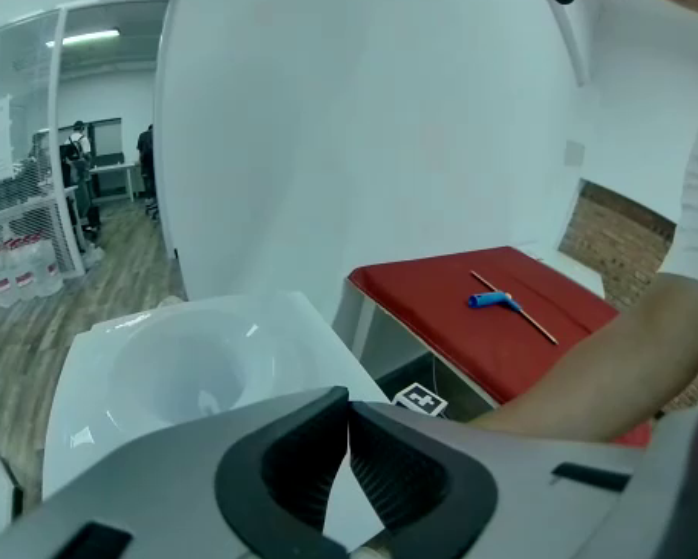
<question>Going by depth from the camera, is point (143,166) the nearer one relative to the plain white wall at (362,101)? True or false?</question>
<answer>False</answer>
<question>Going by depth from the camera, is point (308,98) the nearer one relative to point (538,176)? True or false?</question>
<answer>True</answer>
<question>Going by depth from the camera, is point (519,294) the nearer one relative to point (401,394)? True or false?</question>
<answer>False</answer>
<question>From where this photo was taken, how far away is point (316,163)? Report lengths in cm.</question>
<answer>41.2 centimetres</answer>
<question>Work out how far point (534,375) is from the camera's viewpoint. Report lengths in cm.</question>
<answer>36.0 centimetres</answer>
